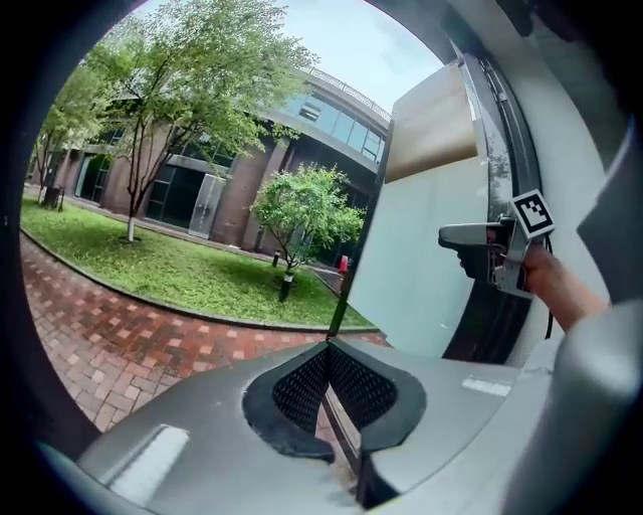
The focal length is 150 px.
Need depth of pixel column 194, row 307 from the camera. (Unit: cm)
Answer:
138.3
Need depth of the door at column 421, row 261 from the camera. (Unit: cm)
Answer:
52.9
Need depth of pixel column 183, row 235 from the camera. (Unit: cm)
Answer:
421.5
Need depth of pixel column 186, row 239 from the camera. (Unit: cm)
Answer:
393.6
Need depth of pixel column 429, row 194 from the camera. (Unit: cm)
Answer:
53.9
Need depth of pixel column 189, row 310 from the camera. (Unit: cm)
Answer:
126.0
